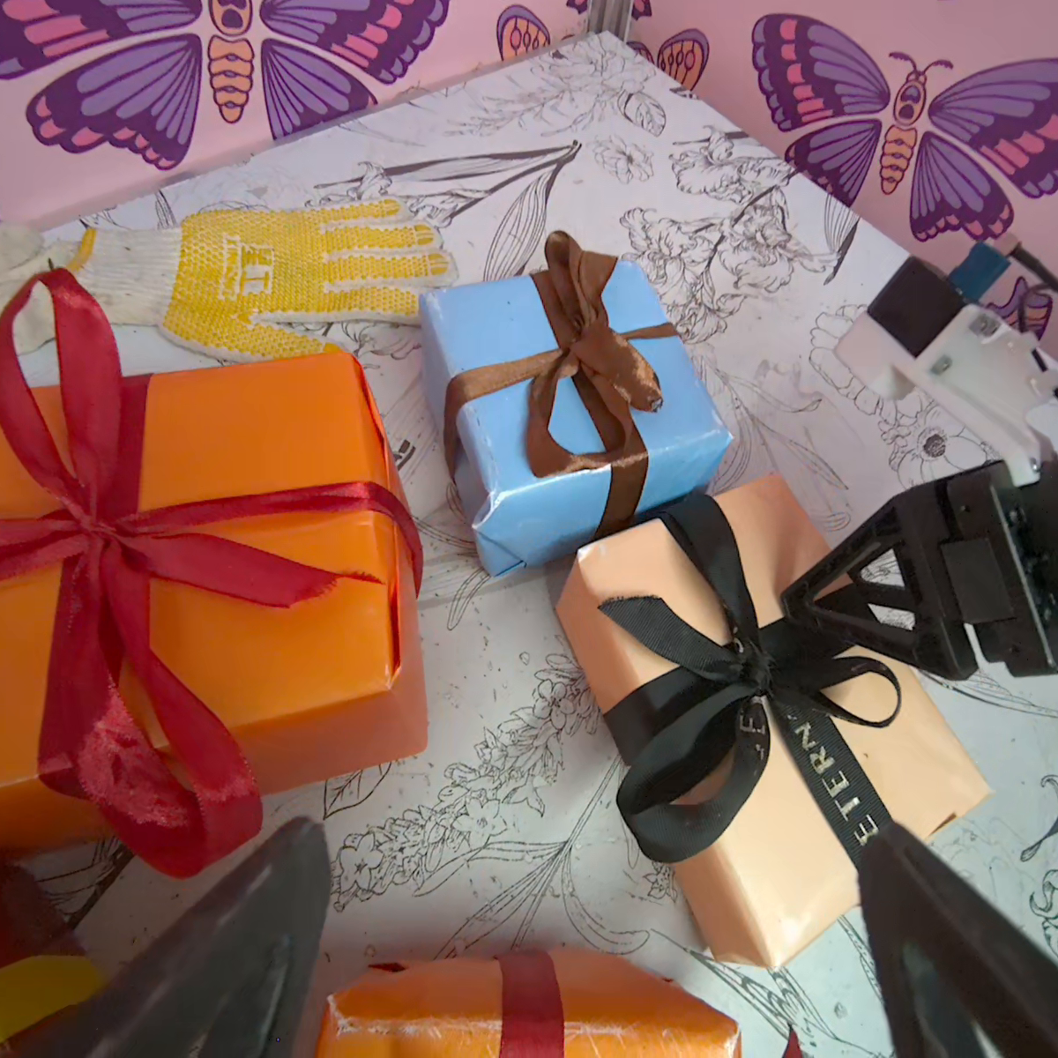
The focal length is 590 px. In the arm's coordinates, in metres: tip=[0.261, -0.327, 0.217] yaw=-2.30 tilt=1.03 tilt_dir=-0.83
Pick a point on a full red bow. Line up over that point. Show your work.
Full red bow: pixel (93, 540)
Spot straight below the gripper: (524, 889)
Error right in the image ~ -0.149 m
Error up in the image ~ 0.088 m
Image right, in the arm's axes = (cos(yaw), sin(yaw)) = (cos(-2.30), sin(-2.30)) = (-0.666, -0.746)
Image up, in the arm's axes = (-sin(yaw), cos(yaw)) = (0.746, -0.666)
Move = error right * image right + error up * image up = -0.149 * (-0.666, -0.746) + 0.088 * (0.746, -0.666) = (0.165, 0.053) m
Goal = tip + move = (0.261, -0.327) + (0.165, 0.053) = (0.426, -0.274) m
Length of the move = sqrt(0.165**2 + 0.053**2) = 0.173 m
Lined up before the move (within 0.02 m)? 0.173 >= 0.02, so no
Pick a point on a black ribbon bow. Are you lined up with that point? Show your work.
Black ribbon bow: pixel (742, 668)
Spot straight below the gripper: (524, 889)
Error right in the image ~ 0.087 m
Error up in the image ~ 0.078 m
Image right, in the arm's axes = (cos(yaw), sin(yaw)) = (cos(-2.30), sin(-2.30)) = (-0.666, -0.746)
Image up, in the arm's axes = (-sin(yaw), cos(yaw)) = (0.746, -0.666)
Move = error right * image right + error up * image up = 0.087 * (-0.666, -0.746) + 0.078 * (0.746, -0.666) = (0.000, -0.117) m
Goal = tip + move = (0.261, -0.327) + (0.000, -0.117) = (0.261, -0.444) m
Length of the move = sqrt(0.000**2 + (-0.117)**2) = 0.117 m
Lined up (within 0.02 m)? 0.117 >= 0.02, so no
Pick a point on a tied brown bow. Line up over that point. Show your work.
Tied brown bow: pixel (586, 357)
Spot straight below the gripper: (524, 889)
Error right in the image ~ 0.011 m
Error up in the image ~ 0.214 m
Image right, in the arm's axes = (cos(yaw), sin(yaw)) = (cos(-2.30), sin(-2.30)) = (-0.666, -0.746)
Image up, in the arm's axes = (-sin(yaw), cos(yaw)) = (0.746, -0.666)
Move = error right * image right + error up * image up = 0.011 * (-0.666, -0.746) + 0.214 * (0.746, -0.666) = (0.152, -0.151) m
Goal = tip + move = (0.261, -0.327) + (0.152, -0.151) = (0.413, -0.478) m
Length of the move = sqrt(0.152**2 + (-0.151)**2) = 0.214 m
Lined up before the move (within 0.02 m)? 0.214 >= 0.02, so no
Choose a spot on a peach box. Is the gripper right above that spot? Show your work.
Peach box: pixel (924, 762)
Spot straight below the gripper: (524, 889)
Error right in the image ~ 0.170 m
Error up in the image ~ 0.045 m
Image right, in the arm's axes = (cos(yaw), sin(yaw)) = (cos(-2.30), sin(-2.30)) = (-0.666, -0.746)
Image up, in the arm's axes = (-sin(yaw), cos(yaw)) = (0.746, -0.666)
Move = error right * image right + error up * image up = 0.170 * (-0.666, -0.746) + 0.045 * (0.746, -0.666) = (-0.080, -0.157) m
Goal = tip + move = (0.261, -0.327) + (-0.080, -0.157) = (0.181, -0.484) m
Length of the move = sqrt((-0.080)**2 + (-0.157)**2) = 0.176 m
Lined up (within 0.02 m)? 0.176 >= 0.02, so no
